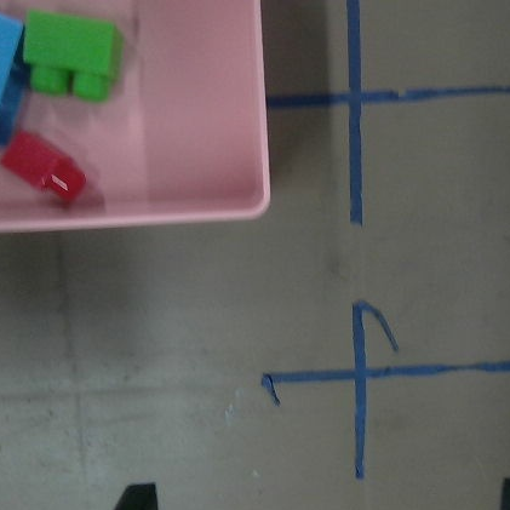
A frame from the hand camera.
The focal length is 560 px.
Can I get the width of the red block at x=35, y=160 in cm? 3.4 cm.
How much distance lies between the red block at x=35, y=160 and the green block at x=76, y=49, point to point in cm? 8.8 cm.
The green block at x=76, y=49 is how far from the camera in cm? 41.1 cm.
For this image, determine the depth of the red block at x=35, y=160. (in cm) 42.9 cm.
